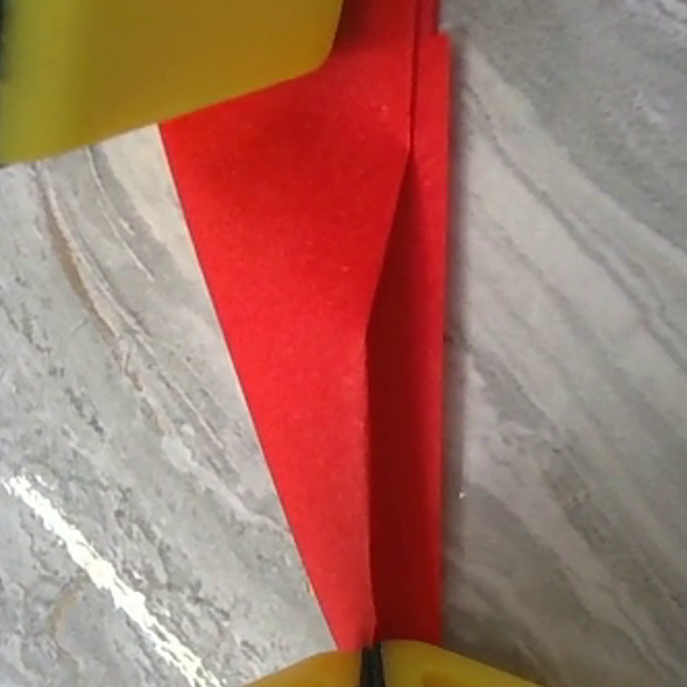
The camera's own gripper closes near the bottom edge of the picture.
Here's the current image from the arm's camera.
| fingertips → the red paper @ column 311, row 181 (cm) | 5.8 |
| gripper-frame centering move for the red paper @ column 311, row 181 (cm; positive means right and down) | -0.7, -5.3 |
